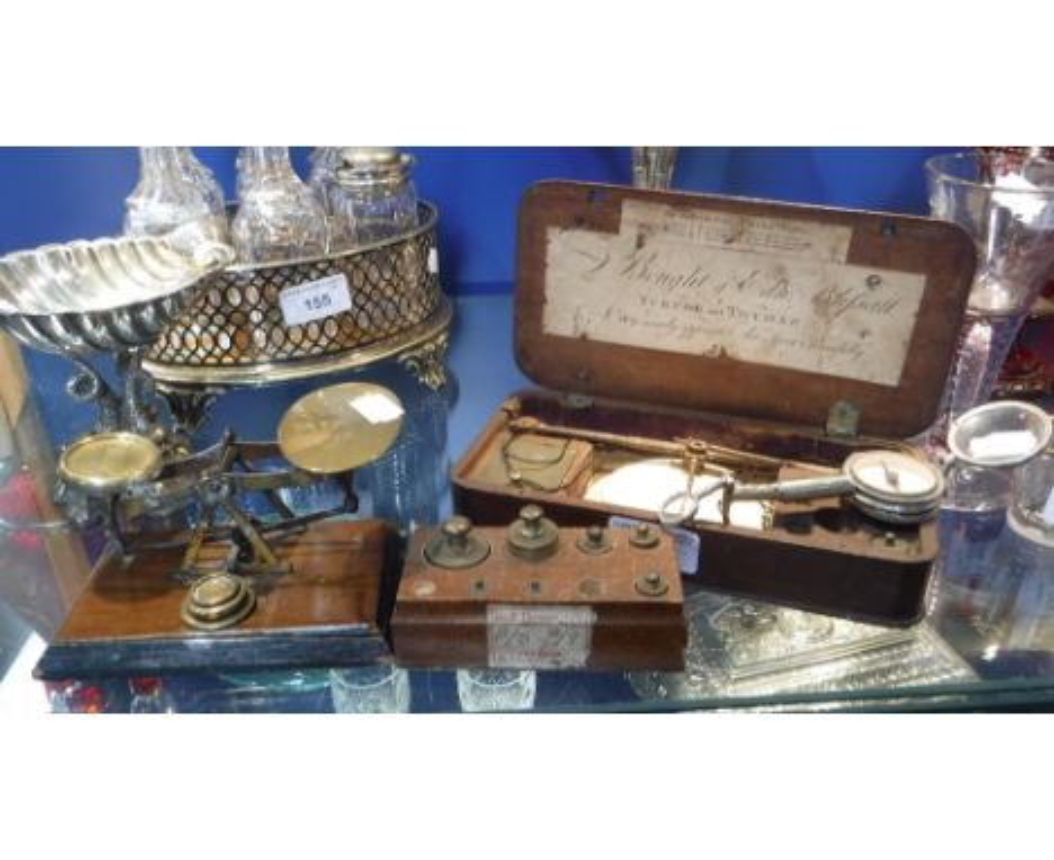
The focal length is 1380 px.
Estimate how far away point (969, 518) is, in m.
0.64
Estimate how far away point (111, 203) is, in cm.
79.4
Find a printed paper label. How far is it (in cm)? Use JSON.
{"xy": [733, 291], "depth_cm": 63.4}
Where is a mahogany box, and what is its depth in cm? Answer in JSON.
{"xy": [728, 372], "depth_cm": 64.8}
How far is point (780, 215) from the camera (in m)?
0.61
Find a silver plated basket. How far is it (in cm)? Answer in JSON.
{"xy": [320, 345], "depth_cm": 67.1}
